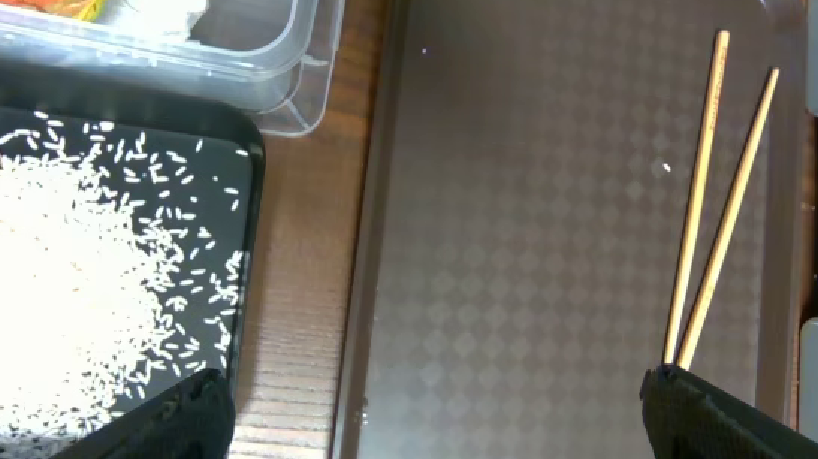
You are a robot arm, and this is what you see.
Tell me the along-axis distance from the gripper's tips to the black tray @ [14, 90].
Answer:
about 0.160 meters
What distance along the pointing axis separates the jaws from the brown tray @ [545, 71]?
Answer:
about 0.249 meters
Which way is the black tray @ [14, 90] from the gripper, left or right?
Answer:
left
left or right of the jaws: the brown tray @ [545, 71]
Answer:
right
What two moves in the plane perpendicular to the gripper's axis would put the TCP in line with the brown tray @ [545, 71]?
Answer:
0.070 meters to the right, then 0.022 meters up
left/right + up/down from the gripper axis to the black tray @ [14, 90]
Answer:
0.199 meters to the left, then 0.027 meters up
